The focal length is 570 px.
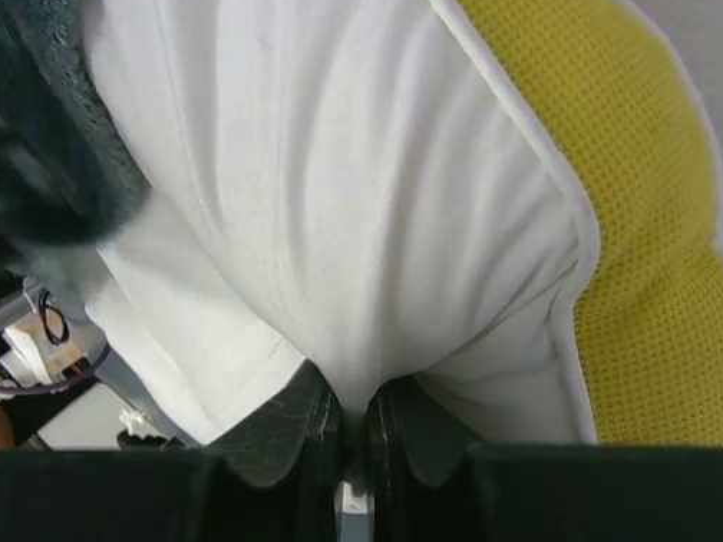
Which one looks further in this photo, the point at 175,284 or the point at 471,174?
the point at 175,284

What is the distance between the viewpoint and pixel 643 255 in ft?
0.342

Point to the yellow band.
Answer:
[618,222]

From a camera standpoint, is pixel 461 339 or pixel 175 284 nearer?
pixel 461 339

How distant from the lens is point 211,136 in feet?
0.460

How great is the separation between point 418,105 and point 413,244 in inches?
1.04

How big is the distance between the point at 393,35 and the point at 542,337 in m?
0.064

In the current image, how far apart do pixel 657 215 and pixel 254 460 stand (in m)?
0.082

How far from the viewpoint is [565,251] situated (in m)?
0.103

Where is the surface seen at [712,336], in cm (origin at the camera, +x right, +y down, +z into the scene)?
(6.8, 1.3, 10.9)

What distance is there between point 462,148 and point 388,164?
14 millimetres

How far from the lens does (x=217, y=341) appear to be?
0.690ft

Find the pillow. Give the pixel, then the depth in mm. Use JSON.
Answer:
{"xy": [333, 179], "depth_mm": 119}

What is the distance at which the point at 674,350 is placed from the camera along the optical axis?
0.353 ft

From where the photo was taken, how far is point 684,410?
10.9 centimetres

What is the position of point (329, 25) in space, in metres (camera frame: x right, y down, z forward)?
(-0.006, -0.047, 0.109)

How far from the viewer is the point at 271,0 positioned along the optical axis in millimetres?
114

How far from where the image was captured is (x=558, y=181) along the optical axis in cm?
9.8

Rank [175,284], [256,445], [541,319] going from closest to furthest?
[256,445]
[541,319]
[175,284]
